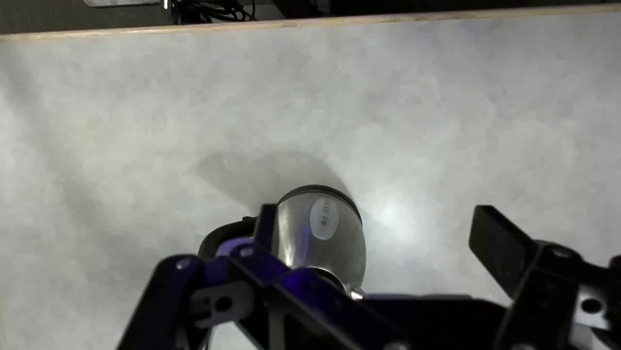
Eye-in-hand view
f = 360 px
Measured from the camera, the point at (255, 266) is 4.2 in away.
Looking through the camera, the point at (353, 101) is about 22.0 in away.
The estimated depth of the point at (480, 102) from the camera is 21.4 in.
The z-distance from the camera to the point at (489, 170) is 22.3 in.
